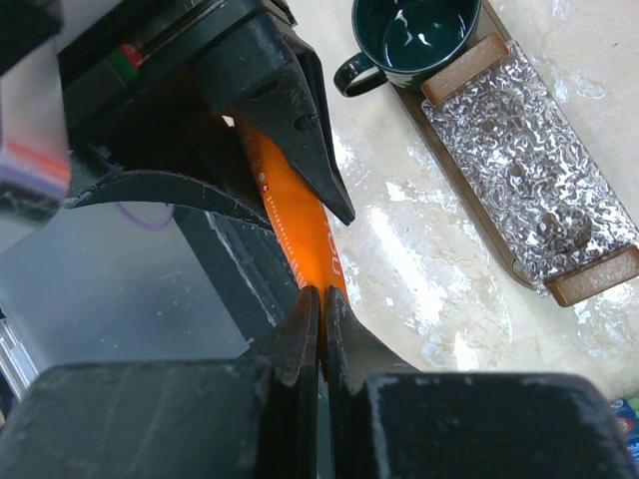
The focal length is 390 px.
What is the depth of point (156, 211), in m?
0.505
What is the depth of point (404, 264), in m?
0.414
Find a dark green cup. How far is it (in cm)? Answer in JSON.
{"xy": [409, 39], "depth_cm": 34.4}
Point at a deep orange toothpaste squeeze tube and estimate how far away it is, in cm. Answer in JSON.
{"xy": [298, 219], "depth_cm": 15.8}
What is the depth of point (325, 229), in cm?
16.2
